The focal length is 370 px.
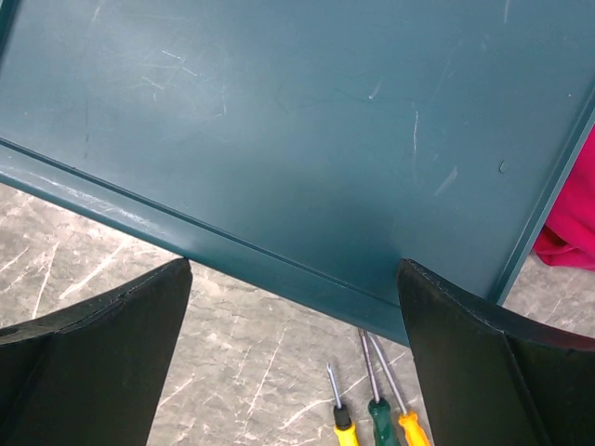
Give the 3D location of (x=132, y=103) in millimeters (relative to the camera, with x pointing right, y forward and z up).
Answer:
(-66, 140, 45)

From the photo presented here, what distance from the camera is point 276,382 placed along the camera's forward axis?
0.327 meters

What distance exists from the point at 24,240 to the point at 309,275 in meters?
0.284

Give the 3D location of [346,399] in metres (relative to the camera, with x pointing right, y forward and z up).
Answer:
(0.038, 0.331, -0.162)

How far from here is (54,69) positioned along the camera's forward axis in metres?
0.137

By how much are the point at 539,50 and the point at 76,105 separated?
0.596ft

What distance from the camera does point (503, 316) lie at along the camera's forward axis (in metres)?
0.086

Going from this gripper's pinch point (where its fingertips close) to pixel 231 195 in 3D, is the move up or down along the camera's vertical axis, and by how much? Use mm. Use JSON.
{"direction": "up", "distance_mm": 29}

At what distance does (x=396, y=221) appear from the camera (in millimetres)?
149

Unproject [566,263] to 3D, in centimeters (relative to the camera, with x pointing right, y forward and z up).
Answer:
(20.8, 28.7, -3.4)

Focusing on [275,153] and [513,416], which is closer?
[513,416]

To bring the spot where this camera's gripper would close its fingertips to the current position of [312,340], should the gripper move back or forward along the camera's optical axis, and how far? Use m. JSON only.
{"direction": "forward", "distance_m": 0.174}

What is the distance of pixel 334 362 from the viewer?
0.326 meters

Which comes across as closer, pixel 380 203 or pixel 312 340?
pixel 380 203

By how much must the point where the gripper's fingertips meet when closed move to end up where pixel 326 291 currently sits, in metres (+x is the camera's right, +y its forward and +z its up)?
(0.014, 0.001, -0.010)

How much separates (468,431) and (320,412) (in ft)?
0.912

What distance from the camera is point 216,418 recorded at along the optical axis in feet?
1.082

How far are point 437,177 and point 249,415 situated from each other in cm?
28.7

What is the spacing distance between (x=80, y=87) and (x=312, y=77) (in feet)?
0.292

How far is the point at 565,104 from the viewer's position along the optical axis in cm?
14.5

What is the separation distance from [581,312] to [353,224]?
0.998 ft

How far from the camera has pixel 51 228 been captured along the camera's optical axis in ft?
0.996

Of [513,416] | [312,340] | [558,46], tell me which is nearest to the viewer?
[513,416]

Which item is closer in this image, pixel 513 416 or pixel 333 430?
pixel 513 416

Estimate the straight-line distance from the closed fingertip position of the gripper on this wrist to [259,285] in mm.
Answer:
15

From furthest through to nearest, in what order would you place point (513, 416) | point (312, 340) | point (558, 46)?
1. point (312, 340)
2. point (558, 46)
3. point (513, 416)

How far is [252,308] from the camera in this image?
31.8 centimetres
